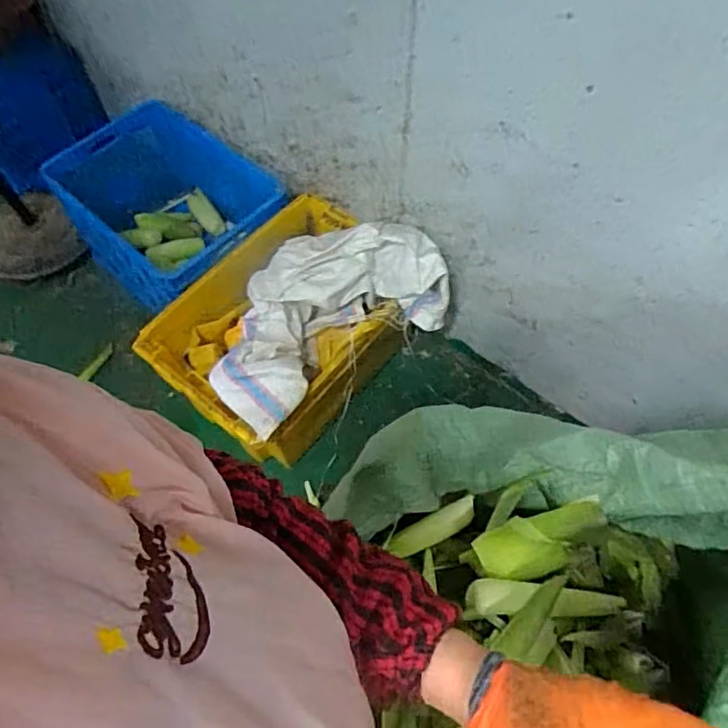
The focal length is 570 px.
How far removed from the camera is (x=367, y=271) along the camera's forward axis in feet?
4.384

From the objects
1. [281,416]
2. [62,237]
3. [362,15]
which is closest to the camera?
[362,15]

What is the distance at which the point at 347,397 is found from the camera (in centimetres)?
147.4

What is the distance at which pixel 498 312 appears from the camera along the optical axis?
4.520ft

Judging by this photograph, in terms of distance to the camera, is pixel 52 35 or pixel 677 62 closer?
pixel 677 62

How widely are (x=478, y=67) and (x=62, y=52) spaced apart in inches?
83.71

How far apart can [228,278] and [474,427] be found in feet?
2.845

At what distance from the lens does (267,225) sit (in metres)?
1.592

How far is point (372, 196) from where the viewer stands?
4.869 ft

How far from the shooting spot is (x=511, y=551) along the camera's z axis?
75.4 centimetres

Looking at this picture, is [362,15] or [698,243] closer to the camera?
[698,243]

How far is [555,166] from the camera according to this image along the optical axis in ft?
3.280

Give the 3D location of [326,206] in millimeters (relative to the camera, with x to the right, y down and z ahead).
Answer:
(-105, -441, 1596)

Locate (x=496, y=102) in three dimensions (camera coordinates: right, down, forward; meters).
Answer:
(0.228, -0.451, 0.980)

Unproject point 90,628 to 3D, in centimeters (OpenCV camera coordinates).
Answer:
(-10.2, 9.9, 21.3)

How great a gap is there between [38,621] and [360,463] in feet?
2.161

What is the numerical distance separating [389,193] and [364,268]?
0.213 metres

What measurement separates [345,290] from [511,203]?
0.404 m

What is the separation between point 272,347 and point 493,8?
76.7 cm

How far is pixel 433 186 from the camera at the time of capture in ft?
4.082

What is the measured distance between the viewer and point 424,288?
4.238 feet

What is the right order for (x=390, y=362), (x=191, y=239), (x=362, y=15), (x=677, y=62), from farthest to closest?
1. (x=191, y=239)
2. (x=390, y=362)
3. (x=362, y=15)
4. (x=677, y=62)

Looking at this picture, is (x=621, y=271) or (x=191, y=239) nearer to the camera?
(x=621, y=271)
